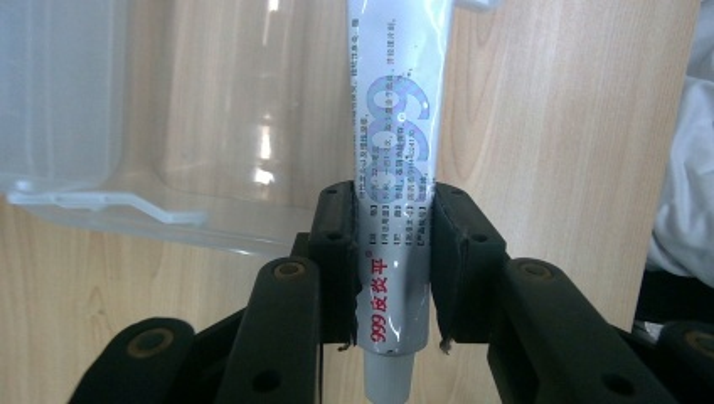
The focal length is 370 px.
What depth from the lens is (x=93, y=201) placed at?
0.941 ft

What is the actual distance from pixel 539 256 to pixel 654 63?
5.48 inches

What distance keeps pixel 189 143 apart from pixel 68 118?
0.101 metres

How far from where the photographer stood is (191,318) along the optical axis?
29.2cm

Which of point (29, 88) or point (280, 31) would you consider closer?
point (280, 31)

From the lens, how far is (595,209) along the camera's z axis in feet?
0.788

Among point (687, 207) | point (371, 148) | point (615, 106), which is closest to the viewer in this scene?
point (371, 148)

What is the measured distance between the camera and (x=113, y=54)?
270mm

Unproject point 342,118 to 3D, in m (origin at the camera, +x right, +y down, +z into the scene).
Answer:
(-0.010, -0.058, 0.255)

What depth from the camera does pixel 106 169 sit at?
0.929 feet

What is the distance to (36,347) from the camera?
315 mm

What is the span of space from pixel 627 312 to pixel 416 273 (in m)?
0.230

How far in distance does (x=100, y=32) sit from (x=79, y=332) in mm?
244

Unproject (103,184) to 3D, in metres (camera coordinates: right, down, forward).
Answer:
(-0.199, -0.014, 0.285)

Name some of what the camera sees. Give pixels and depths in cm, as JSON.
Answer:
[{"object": "silver ointment tube", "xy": [396, 209], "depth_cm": 9.5}]

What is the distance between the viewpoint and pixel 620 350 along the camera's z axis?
2.10 inches

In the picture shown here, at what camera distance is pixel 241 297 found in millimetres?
284

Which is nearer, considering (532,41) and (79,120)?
(532,41)
